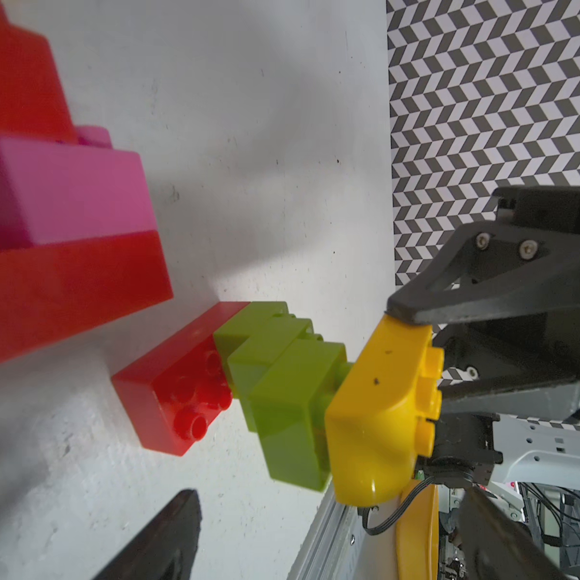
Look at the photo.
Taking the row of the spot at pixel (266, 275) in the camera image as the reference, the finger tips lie below it.
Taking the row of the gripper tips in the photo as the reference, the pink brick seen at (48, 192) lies above it.
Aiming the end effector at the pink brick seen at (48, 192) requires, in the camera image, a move up.
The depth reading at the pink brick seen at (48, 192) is 0.067 m.
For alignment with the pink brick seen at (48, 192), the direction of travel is left.
